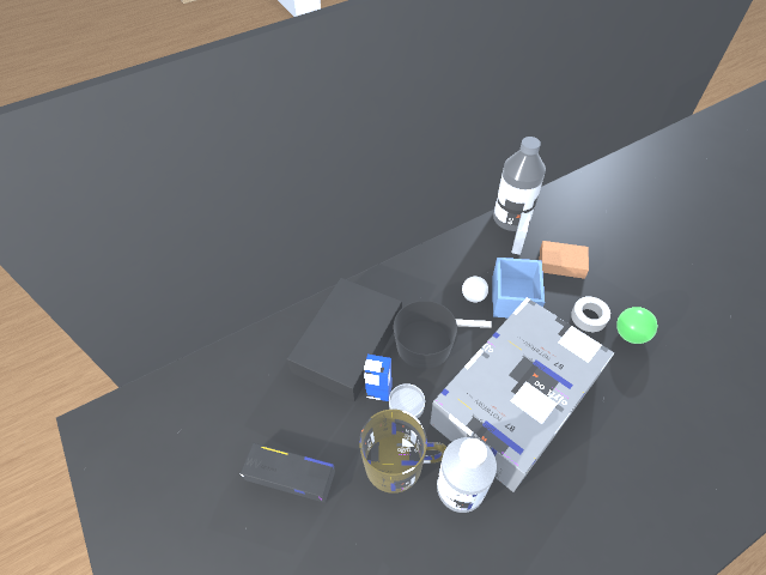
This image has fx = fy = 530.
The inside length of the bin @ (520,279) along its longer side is 7.3 centimeters.
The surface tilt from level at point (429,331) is 0°.
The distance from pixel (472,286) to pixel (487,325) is 6.6 centimeters.
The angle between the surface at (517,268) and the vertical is 0°.
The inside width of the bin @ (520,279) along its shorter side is 6.2 centimeters.
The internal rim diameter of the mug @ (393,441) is 8.0 centimeters.
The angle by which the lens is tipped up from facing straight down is 36°.
